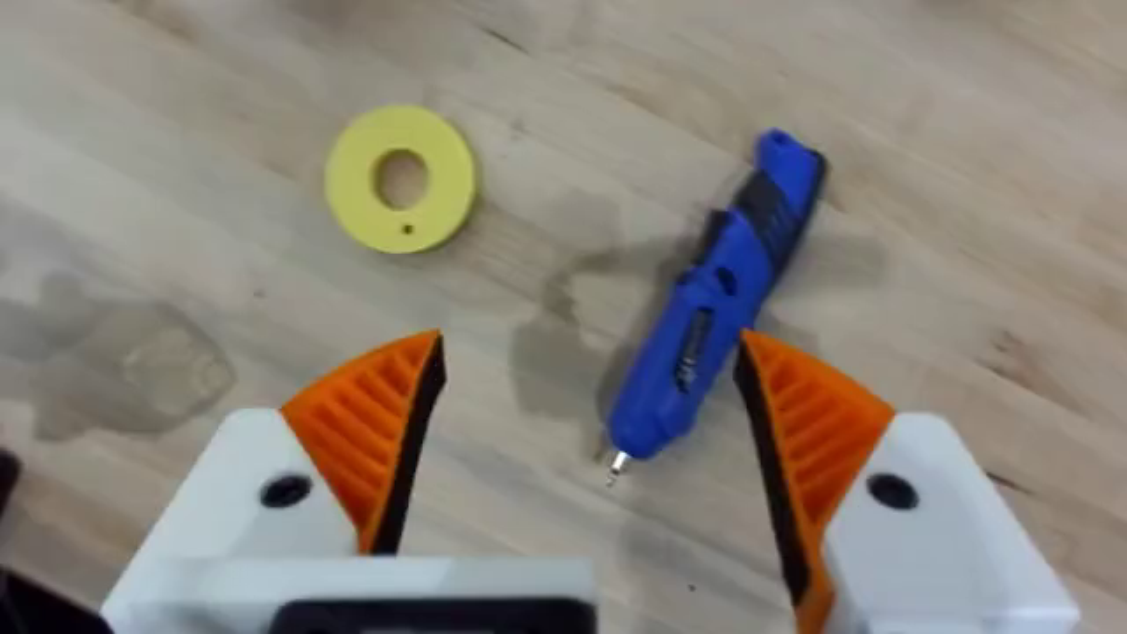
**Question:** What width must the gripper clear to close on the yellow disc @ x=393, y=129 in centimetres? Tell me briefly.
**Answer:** The yellow disc @ x=393, y=129 has a width of 8.9 centimetres.

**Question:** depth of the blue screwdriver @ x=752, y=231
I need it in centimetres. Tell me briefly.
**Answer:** The camera sees the blue screwdriver @ x=752, y=231 at a depth of 35.9 centimetres.

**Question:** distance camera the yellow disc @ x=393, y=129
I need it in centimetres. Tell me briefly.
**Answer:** Relative to the camera, the yellow disc @ x=393, y=129 sits at a depth of 38.2 centimetres.

